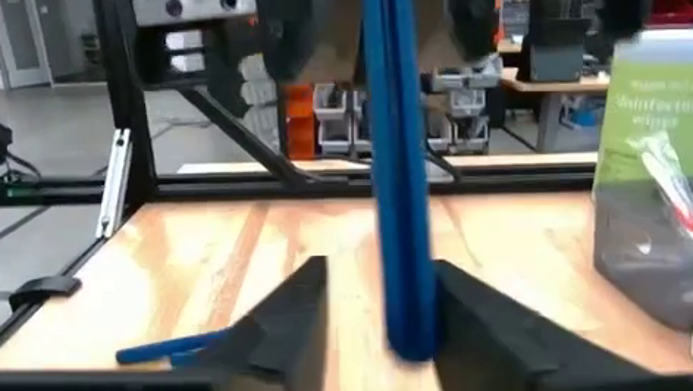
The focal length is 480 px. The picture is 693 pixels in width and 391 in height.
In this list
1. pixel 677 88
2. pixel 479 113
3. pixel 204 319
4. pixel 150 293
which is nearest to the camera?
pixel 204 319

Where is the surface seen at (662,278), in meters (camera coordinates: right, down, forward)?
(0.254, 0.067, 0.392)

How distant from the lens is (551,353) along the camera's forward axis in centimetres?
6.4

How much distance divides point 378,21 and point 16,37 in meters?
5.777

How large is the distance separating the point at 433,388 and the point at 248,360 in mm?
304

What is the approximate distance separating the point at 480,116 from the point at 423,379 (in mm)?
2005

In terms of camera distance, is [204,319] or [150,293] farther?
[150,293]

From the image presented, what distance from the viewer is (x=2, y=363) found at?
0.357 metres

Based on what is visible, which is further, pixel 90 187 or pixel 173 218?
pixel 90 187

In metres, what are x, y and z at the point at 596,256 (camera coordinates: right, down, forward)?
(0.243, 0.059, 0.473)

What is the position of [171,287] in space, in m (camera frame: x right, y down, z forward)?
(-0.173, 0.090, 0.461)

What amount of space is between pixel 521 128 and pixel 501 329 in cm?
369.9

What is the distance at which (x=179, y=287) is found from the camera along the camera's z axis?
1.513 ft

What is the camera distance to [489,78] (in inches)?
82.55

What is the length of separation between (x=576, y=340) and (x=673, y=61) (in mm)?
580

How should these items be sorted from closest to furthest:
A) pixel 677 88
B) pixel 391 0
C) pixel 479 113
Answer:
pixel 391 0 < pixel 677 88 < pixel 479 113

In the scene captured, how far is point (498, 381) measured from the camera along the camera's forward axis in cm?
6.9

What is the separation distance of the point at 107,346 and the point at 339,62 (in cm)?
35.2

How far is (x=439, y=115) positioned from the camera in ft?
7.393

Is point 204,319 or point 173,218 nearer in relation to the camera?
point 204,319

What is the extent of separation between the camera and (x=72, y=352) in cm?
37.0

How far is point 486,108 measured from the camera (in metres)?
2.193

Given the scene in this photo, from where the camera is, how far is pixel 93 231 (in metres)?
0.588
